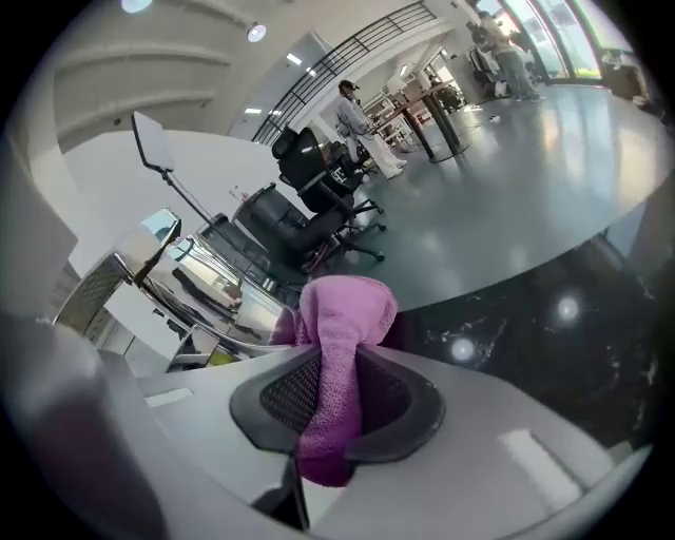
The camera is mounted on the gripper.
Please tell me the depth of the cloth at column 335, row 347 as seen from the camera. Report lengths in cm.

9.5 cm

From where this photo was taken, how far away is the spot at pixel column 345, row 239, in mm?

1262 mm

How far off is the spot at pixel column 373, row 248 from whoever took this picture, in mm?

1258 mm

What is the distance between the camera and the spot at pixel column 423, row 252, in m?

0.894 m

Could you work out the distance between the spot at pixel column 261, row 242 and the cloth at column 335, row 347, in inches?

71.3 in

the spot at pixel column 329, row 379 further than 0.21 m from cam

no

